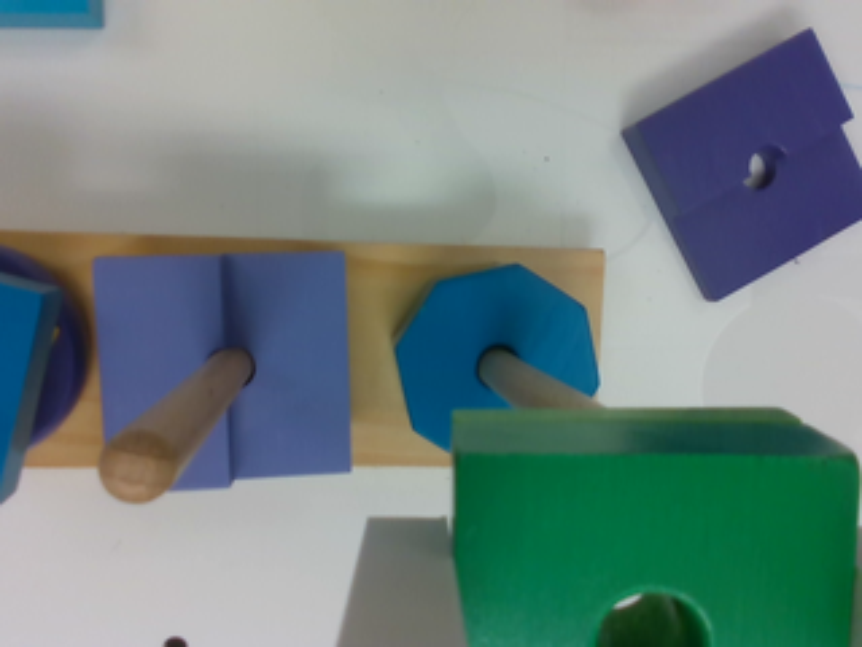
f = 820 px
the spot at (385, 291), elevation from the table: 1.9 cm.
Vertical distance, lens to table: 33.0 cm.
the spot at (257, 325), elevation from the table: 4.8 cm.
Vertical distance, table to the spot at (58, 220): 0.0 cm.
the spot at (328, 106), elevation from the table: 0.0 cm.
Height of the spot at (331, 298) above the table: 4.7 cm.
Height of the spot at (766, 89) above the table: 1.8 cm.
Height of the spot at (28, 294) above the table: 7.7 cm.
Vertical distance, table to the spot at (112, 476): 18.3 cm.
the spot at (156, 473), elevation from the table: 18.3 cm.
